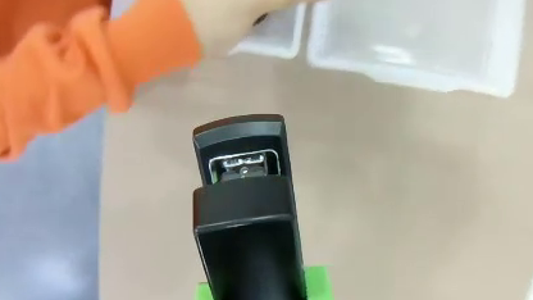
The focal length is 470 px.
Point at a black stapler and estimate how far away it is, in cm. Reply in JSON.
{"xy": [249, 249], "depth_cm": 11.8}
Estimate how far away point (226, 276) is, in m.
0.12
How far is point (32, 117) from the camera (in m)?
0.34
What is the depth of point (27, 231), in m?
1.82
